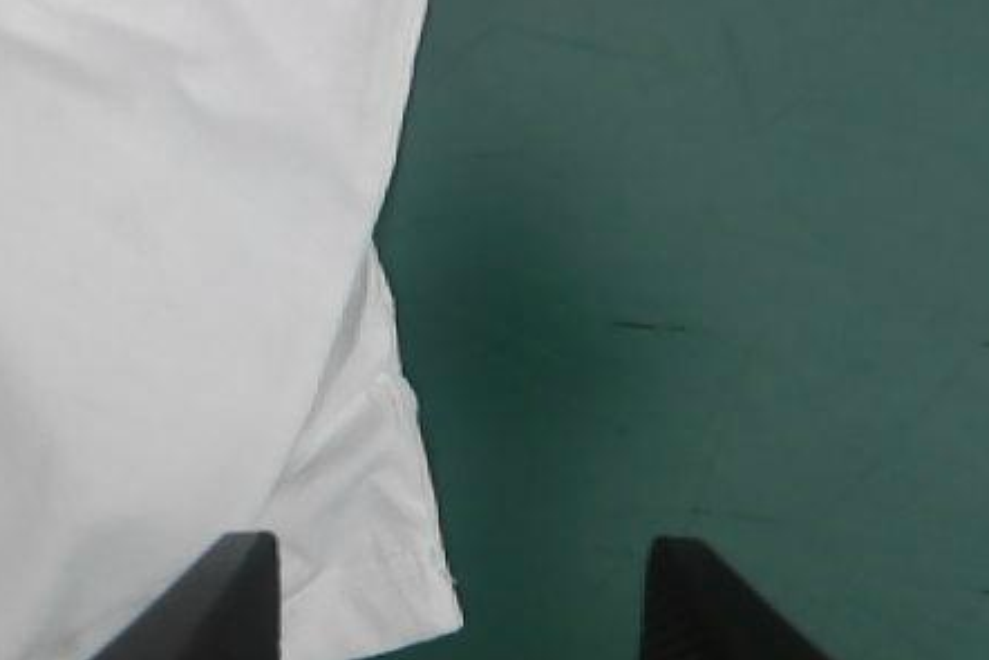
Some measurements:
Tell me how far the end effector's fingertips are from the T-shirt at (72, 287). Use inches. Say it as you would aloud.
Six inches.
